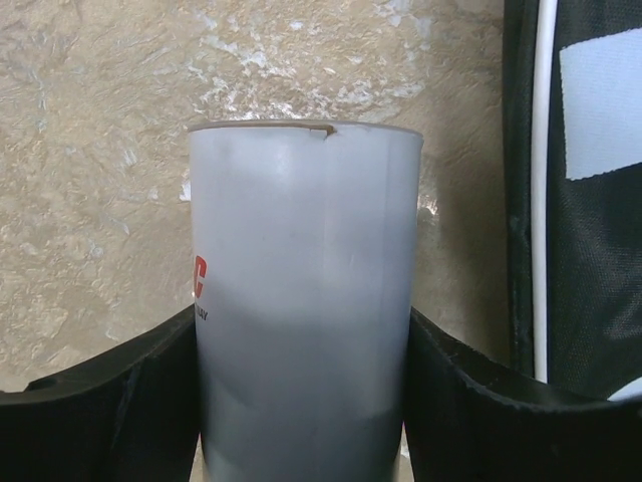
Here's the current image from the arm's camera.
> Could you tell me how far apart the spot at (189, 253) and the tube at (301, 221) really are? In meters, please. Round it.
0.09 meters
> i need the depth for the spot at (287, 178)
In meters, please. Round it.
0.08 meters
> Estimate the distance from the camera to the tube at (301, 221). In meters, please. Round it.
0.08 meters
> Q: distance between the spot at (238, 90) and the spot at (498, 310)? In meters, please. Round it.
0.13 meters
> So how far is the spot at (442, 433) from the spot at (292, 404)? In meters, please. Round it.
0.03 meters
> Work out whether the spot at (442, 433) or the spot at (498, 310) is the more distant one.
The spot at (498, 310)
